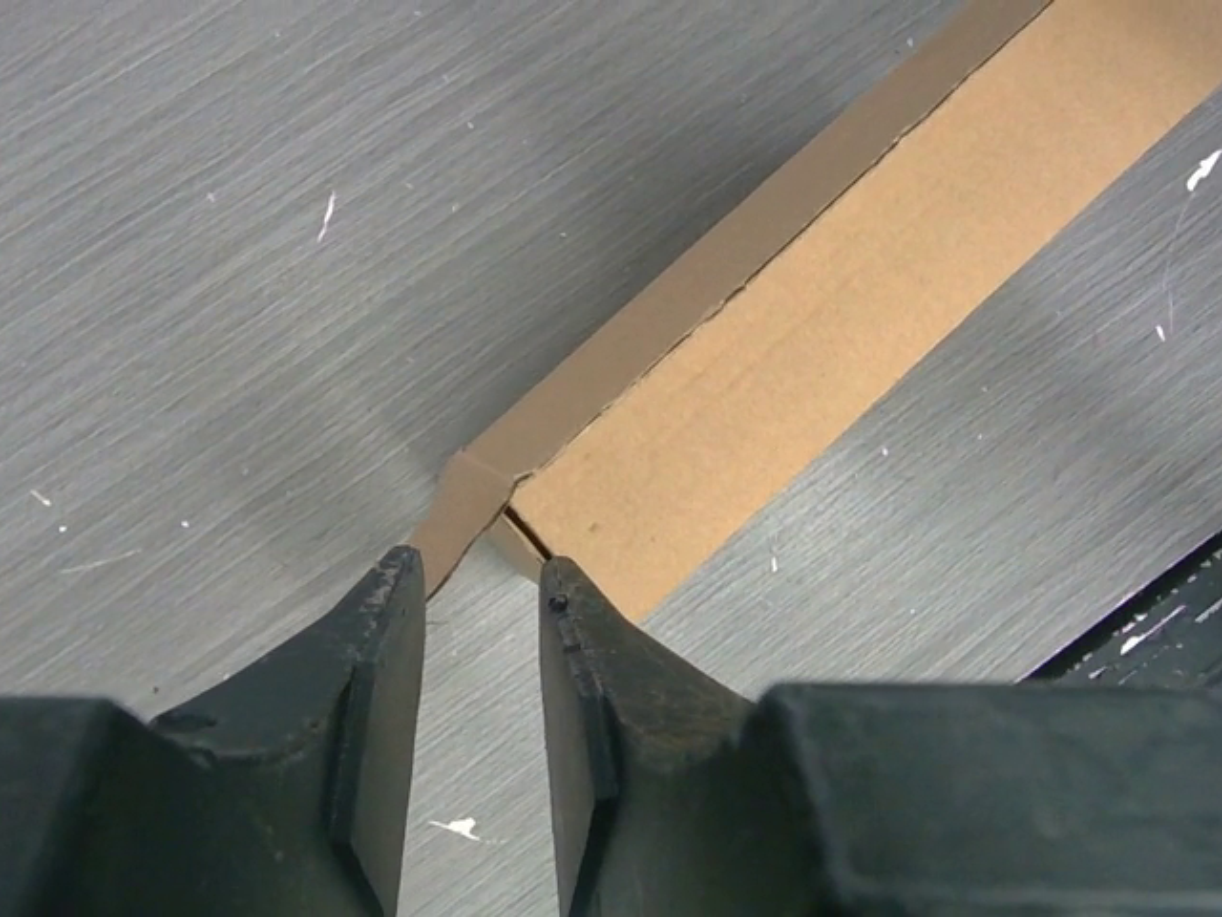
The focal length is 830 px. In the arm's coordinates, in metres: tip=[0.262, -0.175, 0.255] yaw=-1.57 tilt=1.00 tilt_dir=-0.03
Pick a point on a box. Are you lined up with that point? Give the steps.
Box: pixel (634, 459)
Spot straight below the gripper: (458, 567)
Offset right in the picture ~ 0.042 m
Offset up in the picture ~ 0.027 m
Picture right, in the arm's axes = (cos(yaw), sin(yaw)) = (cos(-1.57), sin(-1.57)) = (0.001, -1.000)
Picture up, in the arm's axes = (-sin(yaw), cos(yaw)) = (1.000, 0.001)
Move = offset right * picture right + offset up * picture up = 0.042 * (0.001, -1.000) + 0.027 * (1.000, 0.001) = (0.027, -0.042) m
Target = tip + move = (0.262, -0.175) + (0.027, -0.042) = (0.289, -0.217) m
Distance to move = sqrt(0.027**2 + (-0.042)**2) = 0.050 m
Lined up (within 0.02 m)? 0.050 >= 0.02, so no
